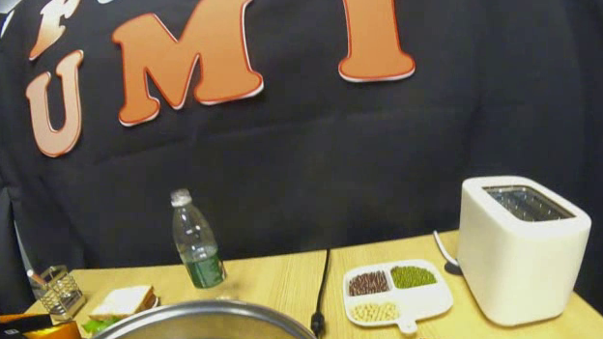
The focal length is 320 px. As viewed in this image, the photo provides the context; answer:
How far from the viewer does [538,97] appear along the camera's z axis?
1.743ft

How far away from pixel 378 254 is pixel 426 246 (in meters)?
0.096

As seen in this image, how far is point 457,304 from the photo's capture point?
0.345 m

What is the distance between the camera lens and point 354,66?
1.945ft

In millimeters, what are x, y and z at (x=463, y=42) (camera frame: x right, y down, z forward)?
(314, -311, 527)

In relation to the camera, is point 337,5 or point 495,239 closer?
point 495,239

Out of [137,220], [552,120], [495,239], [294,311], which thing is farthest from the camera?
[137,220]

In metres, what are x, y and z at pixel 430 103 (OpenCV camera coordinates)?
(0.260, -0.162, 0.594)

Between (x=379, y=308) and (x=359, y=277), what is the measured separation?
99 mm

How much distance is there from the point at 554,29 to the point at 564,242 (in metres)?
0.612

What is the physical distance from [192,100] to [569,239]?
717 millimetres

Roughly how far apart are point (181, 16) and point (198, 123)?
0.297 meters

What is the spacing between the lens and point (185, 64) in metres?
0.625

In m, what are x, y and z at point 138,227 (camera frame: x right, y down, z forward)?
(-0.454, 0.160, 0.755)

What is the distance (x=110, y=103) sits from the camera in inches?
26.12

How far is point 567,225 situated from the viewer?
223 millimetres

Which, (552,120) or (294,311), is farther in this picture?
(552,120)

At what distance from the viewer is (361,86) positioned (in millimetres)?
606

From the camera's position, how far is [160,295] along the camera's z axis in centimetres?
54.9

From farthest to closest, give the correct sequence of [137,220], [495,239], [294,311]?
[137,220]
[294,311]
[495,239]

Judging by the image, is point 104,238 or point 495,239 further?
point 104,238

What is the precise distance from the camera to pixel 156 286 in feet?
1.926

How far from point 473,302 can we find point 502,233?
155 mm
